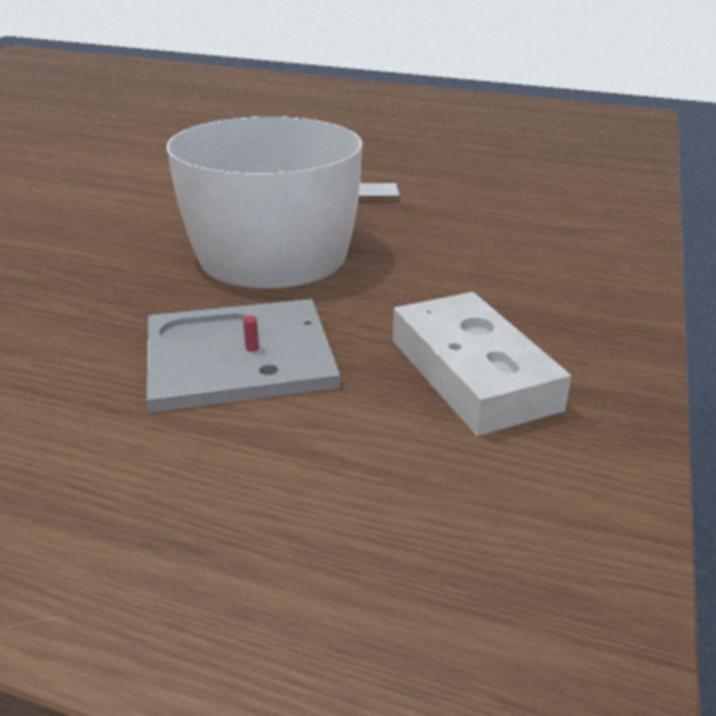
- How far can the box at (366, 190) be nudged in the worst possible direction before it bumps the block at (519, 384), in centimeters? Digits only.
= 27.4
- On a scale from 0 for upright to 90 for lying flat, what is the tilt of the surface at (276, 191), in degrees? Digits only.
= 2
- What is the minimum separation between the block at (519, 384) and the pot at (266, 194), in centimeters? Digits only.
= 11.2
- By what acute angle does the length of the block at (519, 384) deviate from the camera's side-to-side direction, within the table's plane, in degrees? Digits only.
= 67
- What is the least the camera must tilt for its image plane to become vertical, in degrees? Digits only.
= 33
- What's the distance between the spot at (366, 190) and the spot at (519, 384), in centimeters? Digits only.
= 42.1
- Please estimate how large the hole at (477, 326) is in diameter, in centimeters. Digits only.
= 2.5
